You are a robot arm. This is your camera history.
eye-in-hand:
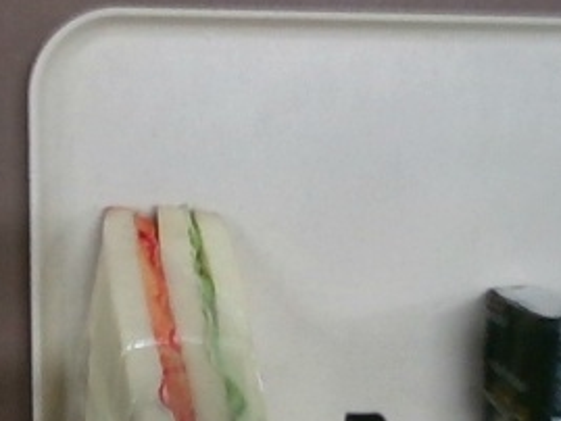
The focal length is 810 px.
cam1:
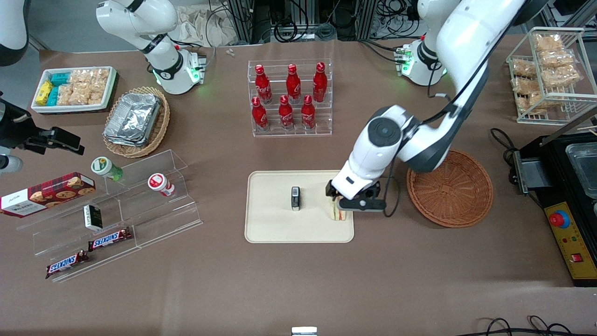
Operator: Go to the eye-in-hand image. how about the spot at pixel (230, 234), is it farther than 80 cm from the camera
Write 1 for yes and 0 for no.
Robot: 0
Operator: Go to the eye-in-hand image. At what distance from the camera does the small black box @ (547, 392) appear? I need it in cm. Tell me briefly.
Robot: Its depth is about 30.6 cm.
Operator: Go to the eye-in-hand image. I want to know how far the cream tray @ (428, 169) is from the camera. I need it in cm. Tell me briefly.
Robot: Close to 34.5 cm.
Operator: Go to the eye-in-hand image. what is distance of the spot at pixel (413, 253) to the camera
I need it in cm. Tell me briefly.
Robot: Somewhere near 34.7 cm.
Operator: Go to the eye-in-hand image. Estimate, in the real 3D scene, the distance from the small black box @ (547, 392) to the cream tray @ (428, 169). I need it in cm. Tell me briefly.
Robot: It comes to 9.8 cm.
